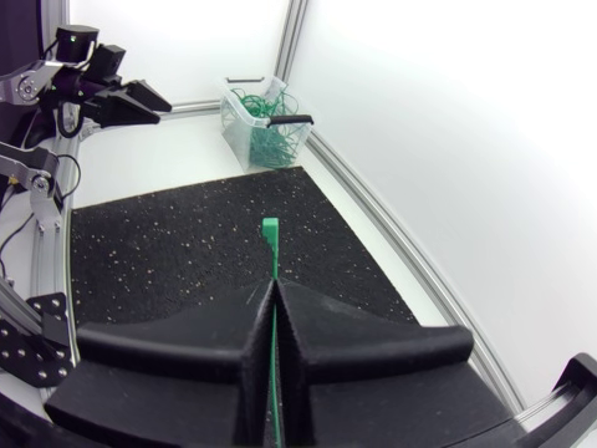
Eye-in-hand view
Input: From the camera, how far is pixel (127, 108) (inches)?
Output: around 12.3 inches
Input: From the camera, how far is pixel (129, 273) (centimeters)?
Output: around 43.0 centimeters
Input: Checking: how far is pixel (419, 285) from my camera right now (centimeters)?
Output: around 59.3 centimeters
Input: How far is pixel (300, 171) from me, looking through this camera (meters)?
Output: around 0.736 meters
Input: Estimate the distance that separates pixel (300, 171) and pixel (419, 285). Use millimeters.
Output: around 415 millimeters
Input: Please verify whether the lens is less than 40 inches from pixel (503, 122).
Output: yes
